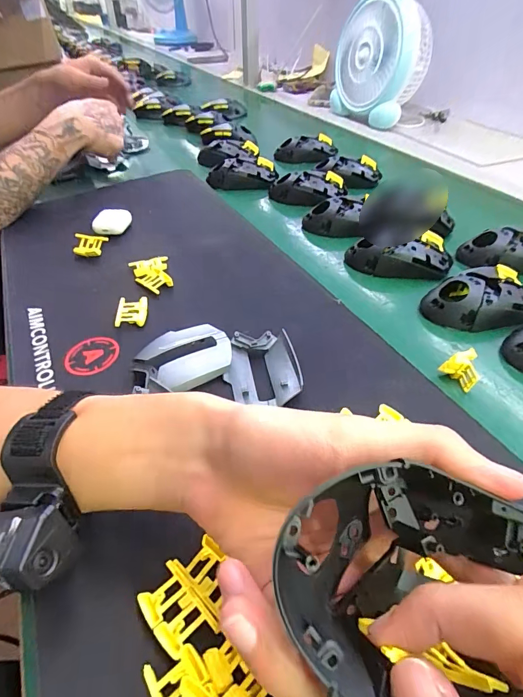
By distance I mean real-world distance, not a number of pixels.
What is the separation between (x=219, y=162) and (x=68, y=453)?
1.910 feet

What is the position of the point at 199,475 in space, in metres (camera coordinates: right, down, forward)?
(-0.028, 0.058, 0.180)

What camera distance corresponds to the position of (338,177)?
61.4cm

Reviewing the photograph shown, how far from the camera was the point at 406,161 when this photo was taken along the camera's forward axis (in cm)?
79.5

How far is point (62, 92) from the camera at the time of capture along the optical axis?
0.725 meters

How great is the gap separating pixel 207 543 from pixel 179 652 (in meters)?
0.050

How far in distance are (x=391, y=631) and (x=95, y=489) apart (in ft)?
0.513

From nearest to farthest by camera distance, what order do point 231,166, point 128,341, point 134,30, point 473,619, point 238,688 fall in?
point 473,619
point 238,688
point 128,341
point 231,166
point 134,30

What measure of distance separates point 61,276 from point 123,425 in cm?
33.1

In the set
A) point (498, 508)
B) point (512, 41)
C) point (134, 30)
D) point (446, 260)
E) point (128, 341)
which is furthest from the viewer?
point (134, 30)

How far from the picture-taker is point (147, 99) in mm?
1037

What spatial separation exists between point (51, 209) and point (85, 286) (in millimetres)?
250

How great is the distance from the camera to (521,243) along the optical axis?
44.3cm

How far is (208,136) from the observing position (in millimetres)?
819

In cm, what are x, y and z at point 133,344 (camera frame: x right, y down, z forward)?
(-12.7, -0.4, 38.7)

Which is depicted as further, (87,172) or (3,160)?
(87,172)

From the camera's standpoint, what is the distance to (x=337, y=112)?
1031mm

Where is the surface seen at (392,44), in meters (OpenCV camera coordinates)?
(0.272, -0.632, 0.817)

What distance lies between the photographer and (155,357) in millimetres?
330

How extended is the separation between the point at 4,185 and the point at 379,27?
808 millimetres

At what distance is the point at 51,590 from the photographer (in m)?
0.221

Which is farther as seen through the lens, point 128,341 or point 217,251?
point 217,251

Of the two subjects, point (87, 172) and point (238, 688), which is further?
point (87, 172)
